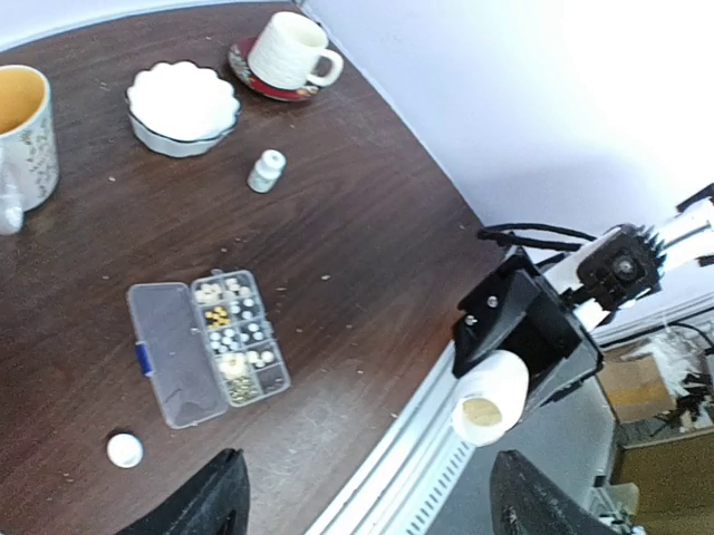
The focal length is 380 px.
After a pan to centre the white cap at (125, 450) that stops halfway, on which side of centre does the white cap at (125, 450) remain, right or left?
left
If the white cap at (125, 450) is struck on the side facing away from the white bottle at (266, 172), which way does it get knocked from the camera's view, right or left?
right
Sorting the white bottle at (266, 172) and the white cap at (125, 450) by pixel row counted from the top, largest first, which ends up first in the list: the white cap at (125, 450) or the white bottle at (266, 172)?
the white cap
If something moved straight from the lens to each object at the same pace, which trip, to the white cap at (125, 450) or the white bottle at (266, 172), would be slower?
the white bottle
